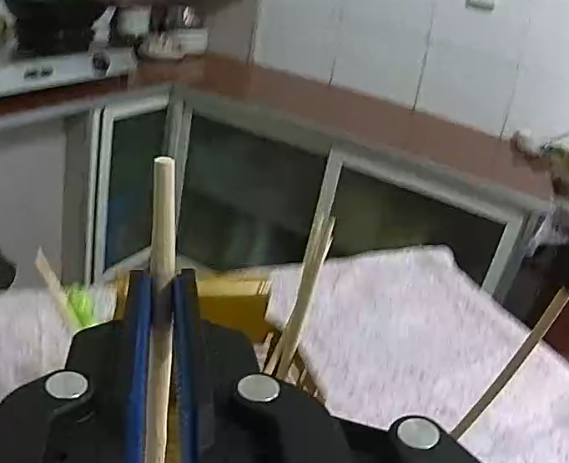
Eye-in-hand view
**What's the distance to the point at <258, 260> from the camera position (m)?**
Approx. 1.61 metres.

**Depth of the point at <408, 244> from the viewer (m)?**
Approx. 1.36 metres.

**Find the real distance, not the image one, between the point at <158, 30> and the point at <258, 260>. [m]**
Approx. 1.00 metres.

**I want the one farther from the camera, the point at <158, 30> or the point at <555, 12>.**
The point at <158, 30>.

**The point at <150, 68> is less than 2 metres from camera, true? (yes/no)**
Yes.

